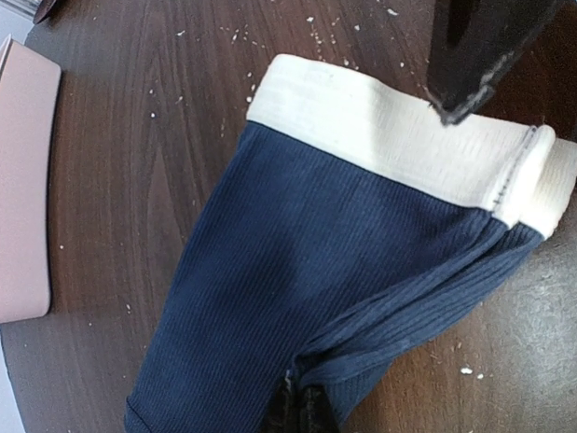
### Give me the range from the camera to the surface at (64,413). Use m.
About 0.224m.

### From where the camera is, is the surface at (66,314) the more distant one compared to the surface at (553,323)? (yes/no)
Yes.

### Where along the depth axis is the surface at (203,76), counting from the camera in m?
0.180m, roughly.

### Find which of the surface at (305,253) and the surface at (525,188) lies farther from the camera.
The farther one is the surface at (305,253).

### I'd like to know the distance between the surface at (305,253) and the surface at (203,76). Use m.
About 0.130m apart.

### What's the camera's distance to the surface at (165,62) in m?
About 0.198m from the camera.

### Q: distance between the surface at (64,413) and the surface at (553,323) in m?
The distance is about 0.403m.

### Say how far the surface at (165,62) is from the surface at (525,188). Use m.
0.226m or so.

